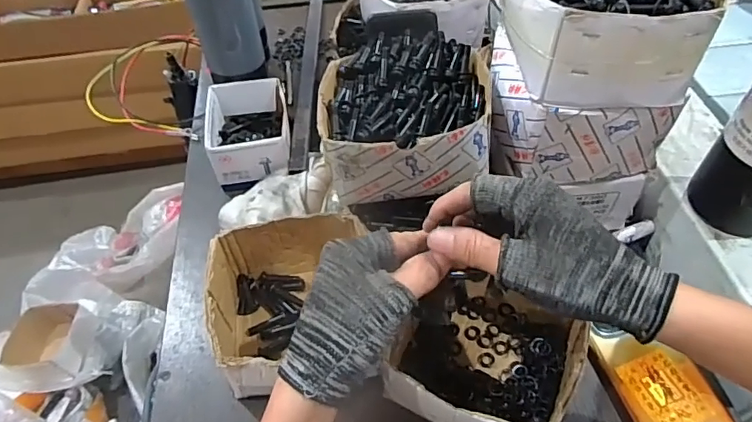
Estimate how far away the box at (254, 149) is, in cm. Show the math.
Endpoints: (241, 81), (241, 186)
True size: about 12.7 cm
Size in the image = 186 - 81 = 105 px
Focal length: about 510 px
Depth = focal length * true size / size in the image = 510 * 12.7 / 105 = 61.7 cm
